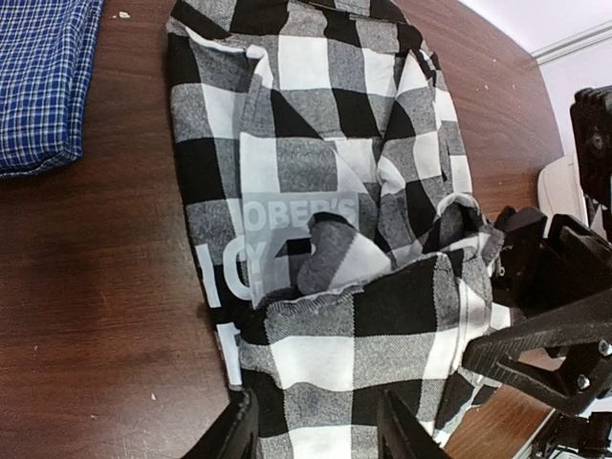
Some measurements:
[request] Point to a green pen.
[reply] This image doesn't seem to have a green pen in it.
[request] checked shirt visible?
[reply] yes
